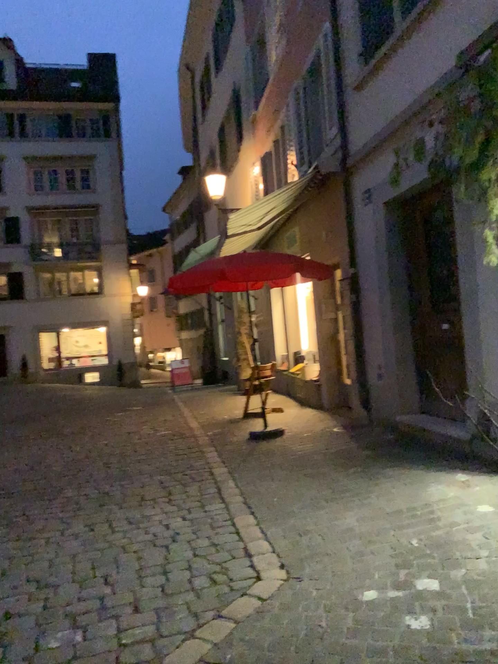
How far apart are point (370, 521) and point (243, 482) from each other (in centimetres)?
136

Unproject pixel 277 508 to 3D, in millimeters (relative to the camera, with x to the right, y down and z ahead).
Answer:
(205, 1272, 3818)

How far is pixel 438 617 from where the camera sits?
2.30 metres

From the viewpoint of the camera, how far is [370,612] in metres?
2.40

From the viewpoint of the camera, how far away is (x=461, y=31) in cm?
410

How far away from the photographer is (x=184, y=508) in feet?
13.3

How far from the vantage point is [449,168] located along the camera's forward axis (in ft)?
12.4

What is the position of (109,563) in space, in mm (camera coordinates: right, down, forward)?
(-811, 1390, 3219)

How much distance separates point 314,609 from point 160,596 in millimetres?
789

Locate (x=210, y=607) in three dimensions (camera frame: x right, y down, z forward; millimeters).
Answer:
(-179, 1340, 2619)

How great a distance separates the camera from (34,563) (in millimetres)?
3291

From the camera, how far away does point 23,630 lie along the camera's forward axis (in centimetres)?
255

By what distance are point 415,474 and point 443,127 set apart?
8.22 feet

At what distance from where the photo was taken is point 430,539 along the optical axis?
9.92ft

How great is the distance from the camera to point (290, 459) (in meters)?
5.00
